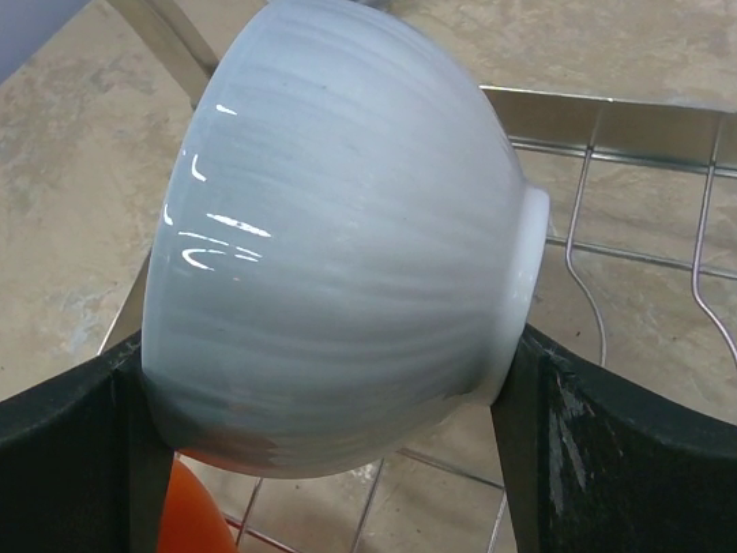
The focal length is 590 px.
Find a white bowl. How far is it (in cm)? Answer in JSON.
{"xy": [354, 217], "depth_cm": 9.5}
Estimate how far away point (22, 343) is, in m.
0.316
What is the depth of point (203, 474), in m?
0.254
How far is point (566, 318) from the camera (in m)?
0.236
